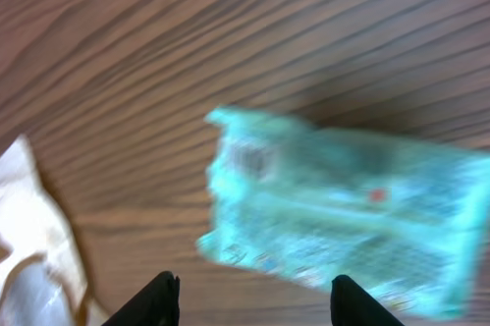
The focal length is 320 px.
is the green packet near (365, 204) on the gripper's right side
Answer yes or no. yes
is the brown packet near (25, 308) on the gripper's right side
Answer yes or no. no
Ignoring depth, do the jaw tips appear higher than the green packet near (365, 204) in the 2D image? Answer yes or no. no
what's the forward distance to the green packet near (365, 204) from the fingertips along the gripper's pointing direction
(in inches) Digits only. 1.9
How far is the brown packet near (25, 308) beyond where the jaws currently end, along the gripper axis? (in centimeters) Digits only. 8.4
